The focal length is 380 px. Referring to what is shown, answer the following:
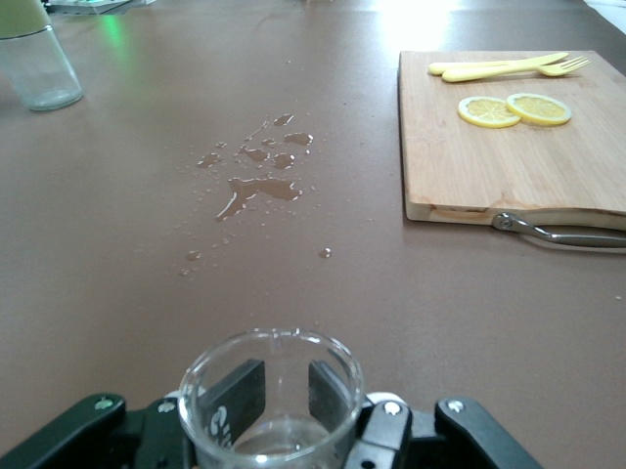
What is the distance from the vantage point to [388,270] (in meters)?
0.248

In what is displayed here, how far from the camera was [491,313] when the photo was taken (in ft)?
0.720

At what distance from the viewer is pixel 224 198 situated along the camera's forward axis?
0.316 meters

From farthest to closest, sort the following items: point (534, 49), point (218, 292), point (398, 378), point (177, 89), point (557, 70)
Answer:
point (534, 49), point (177, 89), point (557, 70), point (218, 292), point (398, 378)

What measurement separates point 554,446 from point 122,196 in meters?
0.340

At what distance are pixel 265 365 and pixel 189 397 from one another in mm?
34

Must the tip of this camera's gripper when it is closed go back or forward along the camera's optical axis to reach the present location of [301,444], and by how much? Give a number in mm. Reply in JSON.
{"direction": "back", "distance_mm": 18}

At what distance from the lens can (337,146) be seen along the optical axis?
1.202 feet

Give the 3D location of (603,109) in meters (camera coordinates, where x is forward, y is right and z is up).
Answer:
(0.355, 0.273, 0.120)

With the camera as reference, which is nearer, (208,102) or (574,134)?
(574,134)

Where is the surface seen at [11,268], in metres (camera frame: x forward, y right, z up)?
(0.269, -0.219, -0.023)

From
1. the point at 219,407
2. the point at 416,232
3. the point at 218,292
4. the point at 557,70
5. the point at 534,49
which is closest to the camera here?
the point at 219,407

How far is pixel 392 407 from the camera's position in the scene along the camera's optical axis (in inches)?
4.15

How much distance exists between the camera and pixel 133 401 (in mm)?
193

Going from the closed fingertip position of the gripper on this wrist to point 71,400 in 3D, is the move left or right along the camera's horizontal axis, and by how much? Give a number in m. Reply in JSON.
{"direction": "left", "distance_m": 0.116}

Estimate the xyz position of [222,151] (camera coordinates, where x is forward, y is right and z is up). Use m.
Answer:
(0.371, -0.091, 0.083)

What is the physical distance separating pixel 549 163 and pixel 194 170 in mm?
301

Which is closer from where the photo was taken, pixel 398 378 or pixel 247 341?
pixel 247 341

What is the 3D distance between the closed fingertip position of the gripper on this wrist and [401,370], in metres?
0.066

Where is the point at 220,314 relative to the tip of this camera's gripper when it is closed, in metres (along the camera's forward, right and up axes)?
(0.067, -0.047, 0.012)

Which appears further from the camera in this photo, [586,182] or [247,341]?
[586,182]

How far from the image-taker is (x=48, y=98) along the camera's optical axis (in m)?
0.459

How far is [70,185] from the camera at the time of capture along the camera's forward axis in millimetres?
344

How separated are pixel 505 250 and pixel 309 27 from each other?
57.8 centimetres

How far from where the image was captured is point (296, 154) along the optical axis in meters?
0.359

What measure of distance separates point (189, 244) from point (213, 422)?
18.6 cm
